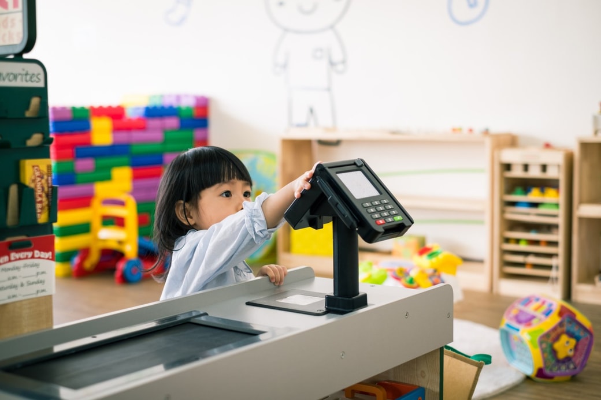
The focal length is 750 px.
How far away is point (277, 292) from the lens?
5.12ft

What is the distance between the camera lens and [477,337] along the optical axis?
10.6ft

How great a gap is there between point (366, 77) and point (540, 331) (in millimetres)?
2532

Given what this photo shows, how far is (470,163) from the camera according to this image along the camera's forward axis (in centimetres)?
454

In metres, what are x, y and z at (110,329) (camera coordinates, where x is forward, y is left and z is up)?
(1.29, 0.33, -0.22)

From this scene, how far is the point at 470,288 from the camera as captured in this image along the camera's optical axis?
166 inches

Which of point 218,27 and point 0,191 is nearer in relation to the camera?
point 0,191

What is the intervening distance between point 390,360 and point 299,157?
12.0 ft

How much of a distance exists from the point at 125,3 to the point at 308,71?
1.82 metres

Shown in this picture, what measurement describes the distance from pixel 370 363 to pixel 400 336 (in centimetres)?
11

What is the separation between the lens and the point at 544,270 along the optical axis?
404 cm

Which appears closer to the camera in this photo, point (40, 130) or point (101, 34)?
point (40, 130)

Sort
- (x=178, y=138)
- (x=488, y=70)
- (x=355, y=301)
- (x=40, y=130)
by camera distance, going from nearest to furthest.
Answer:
(x=355, y=301) < (x=40, y=130) < (x=488, y=70) < (x=178, y=138)

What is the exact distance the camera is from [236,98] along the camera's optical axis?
5.48 metres

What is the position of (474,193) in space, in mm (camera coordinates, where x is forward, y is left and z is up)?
(4543, -1050, 42)

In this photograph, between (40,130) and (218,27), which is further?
(218,27)

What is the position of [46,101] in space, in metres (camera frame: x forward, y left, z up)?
(1.71, 0.58, 0.22)

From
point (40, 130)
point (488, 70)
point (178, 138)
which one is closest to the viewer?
point (40, 130)

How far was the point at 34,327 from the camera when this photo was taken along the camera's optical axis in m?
1.66

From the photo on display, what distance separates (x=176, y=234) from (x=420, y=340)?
2.36 feet

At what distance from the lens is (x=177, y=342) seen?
1217 millimetres

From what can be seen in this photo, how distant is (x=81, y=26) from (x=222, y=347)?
573 centimetres

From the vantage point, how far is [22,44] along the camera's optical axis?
1.66 m
